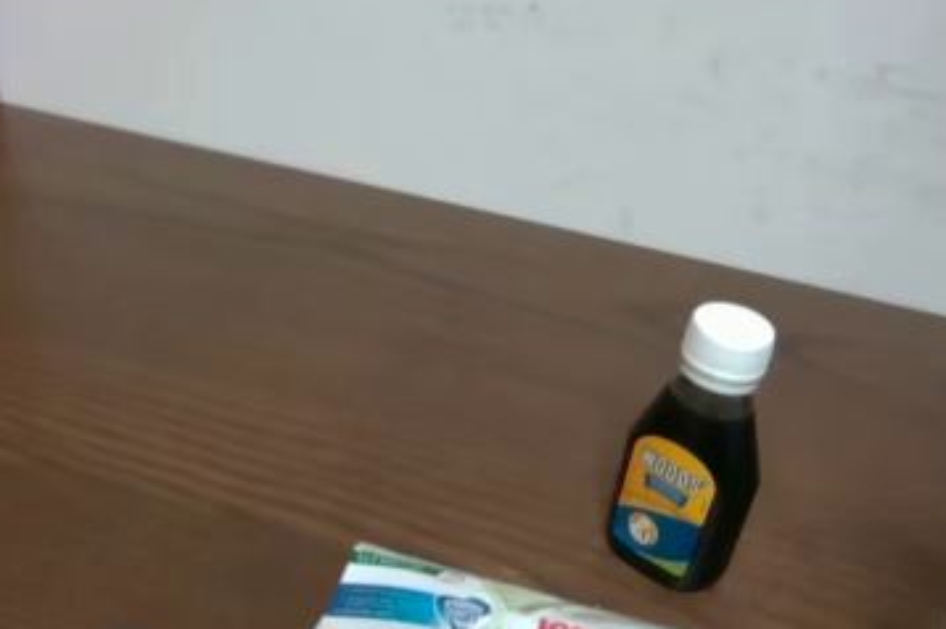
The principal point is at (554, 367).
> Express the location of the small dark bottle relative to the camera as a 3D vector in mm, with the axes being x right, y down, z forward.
48, 43, 315
